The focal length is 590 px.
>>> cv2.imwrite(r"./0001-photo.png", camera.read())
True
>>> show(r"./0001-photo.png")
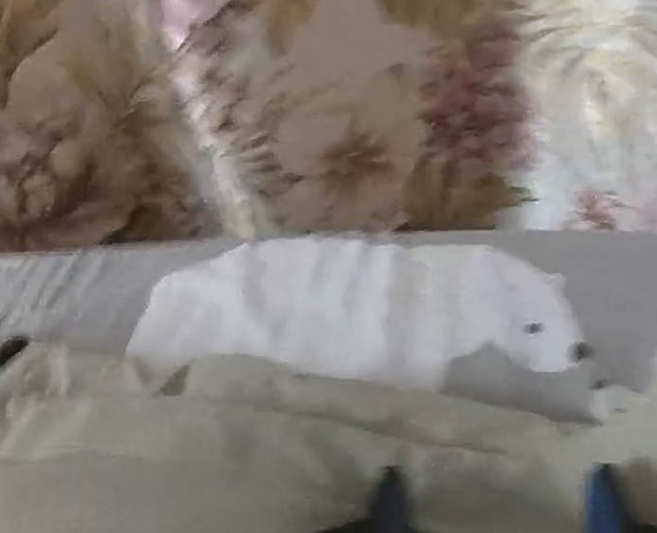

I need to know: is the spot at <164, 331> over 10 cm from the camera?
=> yes
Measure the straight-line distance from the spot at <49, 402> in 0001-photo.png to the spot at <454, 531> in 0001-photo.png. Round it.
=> 15 cm or so.
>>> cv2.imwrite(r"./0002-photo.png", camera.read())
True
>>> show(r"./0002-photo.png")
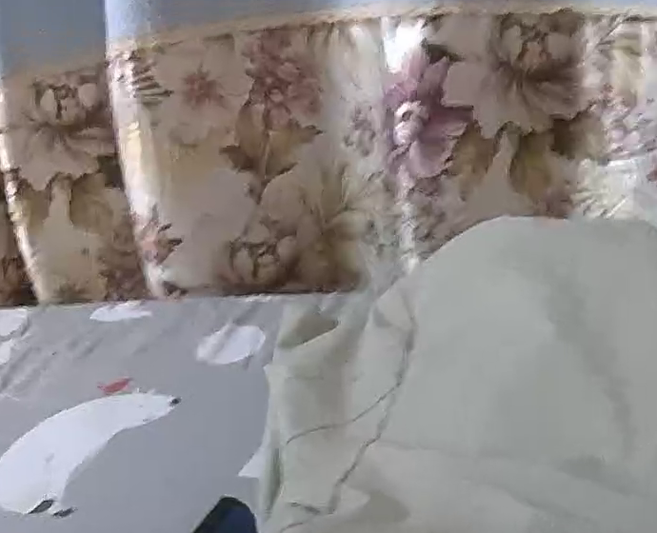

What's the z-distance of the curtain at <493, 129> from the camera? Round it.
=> 51 cm from the camera.
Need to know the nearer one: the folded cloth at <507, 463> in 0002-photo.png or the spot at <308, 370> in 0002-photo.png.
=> The folded cloth at <507, 463> in 0002-photo.png is closer.
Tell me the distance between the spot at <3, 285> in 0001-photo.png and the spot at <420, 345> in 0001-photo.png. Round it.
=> roughly 24 cm
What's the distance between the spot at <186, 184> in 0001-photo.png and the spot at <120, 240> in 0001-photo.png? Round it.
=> Roughly 7 cm.
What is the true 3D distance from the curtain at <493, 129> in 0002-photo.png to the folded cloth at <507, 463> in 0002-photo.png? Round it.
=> That's roughly 37 cm.
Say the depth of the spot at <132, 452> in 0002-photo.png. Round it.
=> The depth is 36 cm.
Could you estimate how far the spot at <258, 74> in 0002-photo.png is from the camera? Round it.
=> Somewhere near 54 cm.
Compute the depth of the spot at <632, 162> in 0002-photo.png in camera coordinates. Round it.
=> The depth is 49 cm.
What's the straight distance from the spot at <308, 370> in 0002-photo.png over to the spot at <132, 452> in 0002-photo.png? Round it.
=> approx 15 cm
